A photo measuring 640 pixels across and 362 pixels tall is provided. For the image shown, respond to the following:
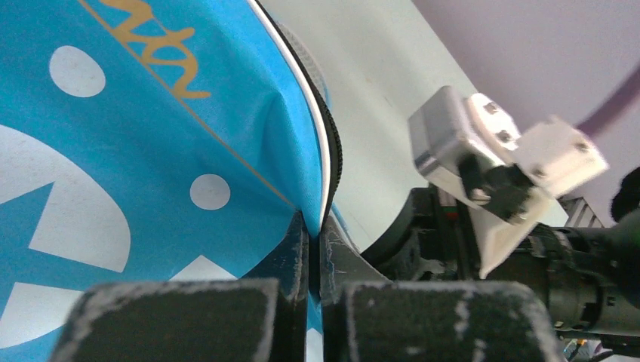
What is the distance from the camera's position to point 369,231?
429mm

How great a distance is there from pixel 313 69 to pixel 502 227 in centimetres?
40.4

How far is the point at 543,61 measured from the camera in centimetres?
62.2

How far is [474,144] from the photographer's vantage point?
0.360 ft

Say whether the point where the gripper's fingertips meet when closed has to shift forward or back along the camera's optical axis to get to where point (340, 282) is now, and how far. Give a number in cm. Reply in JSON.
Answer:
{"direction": "back", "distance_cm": 7.4}

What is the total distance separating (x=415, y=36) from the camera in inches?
25.00

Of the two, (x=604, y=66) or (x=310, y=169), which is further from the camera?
(x=604, y=66)

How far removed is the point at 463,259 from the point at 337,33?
0.478 meters

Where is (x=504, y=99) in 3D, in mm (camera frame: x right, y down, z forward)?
(398, -181, 704)

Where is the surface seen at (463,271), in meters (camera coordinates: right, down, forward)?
(0.063, 0.040, 0.144)

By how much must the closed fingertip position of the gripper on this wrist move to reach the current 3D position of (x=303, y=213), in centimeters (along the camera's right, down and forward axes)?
(-0.5, -0.6, -2.6)

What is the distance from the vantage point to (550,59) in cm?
61.3

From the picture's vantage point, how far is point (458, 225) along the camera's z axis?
0.159 meters

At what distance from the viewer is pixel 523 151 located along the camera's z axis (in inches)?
4.29

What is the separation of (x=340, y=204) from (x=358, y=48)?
282 mm

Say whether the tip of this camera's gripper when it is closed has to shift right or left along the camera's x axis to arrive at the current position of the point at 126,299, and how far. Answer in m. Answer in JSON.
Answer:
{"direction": "left", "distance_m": 0.018}

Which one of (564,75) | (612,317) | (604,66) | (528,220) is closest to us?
(528,220)

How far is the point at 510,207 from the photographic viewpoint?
119mm

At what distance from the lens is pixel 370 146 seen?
0.482 meters

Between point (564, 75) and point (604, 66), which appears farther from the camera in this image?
point (564, 75)

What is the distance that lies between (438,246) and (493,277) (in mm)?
33

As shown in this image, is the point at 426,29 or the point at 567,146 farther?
the point at 426,29

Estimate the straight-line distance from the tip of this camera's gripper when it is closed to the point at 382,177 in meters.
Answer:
0.335

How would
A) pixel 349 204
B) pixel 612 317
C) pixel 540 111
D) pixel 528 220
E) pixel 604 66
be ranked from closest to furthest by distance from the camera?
pixel 528 220
pixel 612 317
pixel 349 204
pixel 604 66
pixel 540 111

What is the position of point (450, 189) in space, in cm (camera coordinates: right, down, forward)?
(4.8, 0.3, 12.3)

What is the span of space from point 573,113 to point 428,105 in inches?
26.49

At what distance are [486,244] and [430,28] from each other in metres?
0.651
